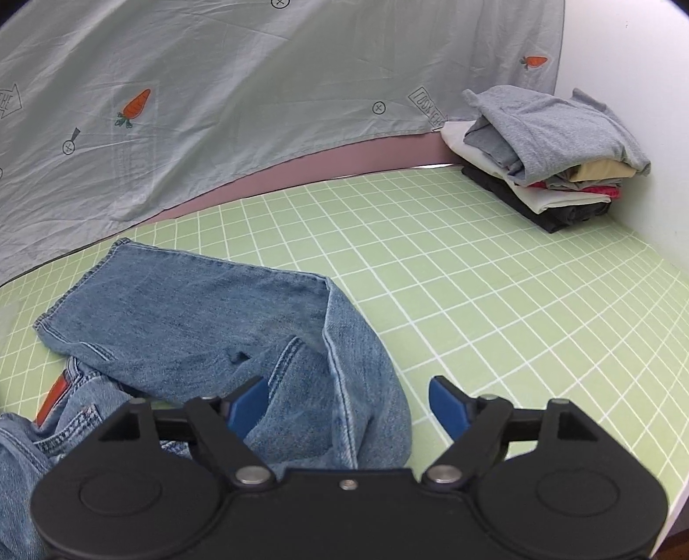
Estimate how far from the lens the point at (236, 281) is. Roughly is fine. Answer: 35cm.
Can you tell how far the point at (494, 426) is from the camera? Roughly is fine. Answer: About 7cm from the camera.
How far away does the point at (310, 233) sit from the point where this was shot? Roughly is fine. Answer: Roughly 45cm from the viewpoint.
In terms of distance to the camera, which is greater: the point at (419, 236) or the point at (543, 50)? Answer: The point at (543, 50) is deeper.
How far off is the point at (498, 143) from whoever took this picture? Roughly is fine. Answer: Looks like 47cm.
